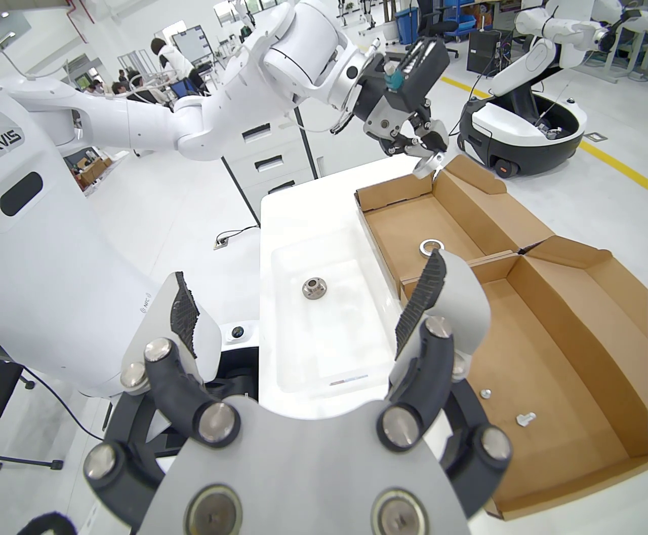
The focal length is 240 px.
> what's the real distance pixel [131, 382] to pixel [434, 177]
736 mm
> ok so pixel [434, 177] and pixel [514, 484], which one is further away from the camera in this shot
pixel [434, 177]
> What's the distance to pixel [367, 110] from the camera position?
329 mm
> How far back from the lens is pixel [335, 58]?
321 mm
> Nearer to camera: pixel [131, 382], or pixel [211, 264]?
pixel [131, 382]
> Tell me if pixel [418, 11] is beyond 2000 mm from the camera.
yes
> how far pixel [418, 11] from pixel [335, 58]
4955 mm
